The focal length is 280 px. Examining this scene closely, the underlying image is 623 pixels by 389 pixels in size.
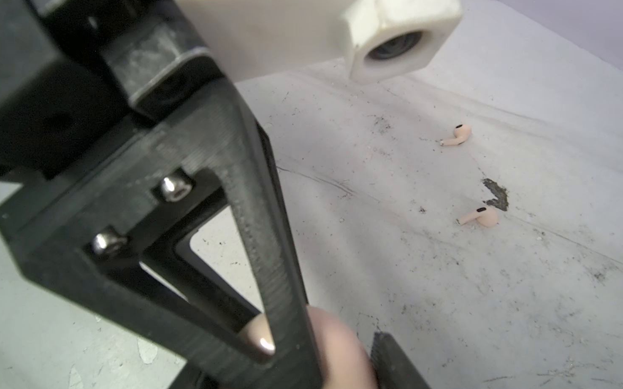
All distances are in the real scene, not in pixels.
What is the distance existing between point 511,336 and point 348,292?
0.382 ft

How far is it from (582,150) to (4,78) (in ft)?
1.364

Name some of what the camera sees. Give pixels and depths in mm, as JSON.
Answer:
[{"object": "worktop", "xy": [464, 315], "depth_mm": 217}]

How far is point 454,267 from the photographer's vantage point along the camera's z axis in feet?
0.768

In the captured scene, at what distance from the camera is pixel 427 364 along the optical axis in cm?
19.9

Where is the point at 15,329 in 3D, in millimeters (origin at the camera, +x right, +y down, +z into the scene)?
(-210, 89, 188)

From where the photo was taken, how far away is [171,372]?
184mm

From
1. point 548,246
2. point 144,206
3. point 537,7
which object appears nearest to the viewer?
point 144,206

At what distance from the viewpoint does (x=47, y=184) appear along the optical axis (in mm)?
63

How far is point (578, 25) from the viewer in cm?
40.6

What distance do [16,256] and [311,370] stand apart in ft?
0.245

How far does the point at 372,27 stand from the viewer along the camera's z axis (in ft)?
0.270

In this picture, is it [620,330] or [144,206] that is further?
[620,330]

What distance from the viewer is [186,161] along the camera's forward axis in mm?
65

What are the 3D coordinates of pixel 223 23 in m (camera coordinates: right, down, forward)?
(-0.027, -0.048, 0.084)

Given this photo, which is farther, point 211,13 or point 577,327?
point 577,327

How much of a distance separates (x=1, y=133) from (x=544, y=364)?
290 millimetres

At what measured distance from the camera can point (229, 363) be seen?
0.072m
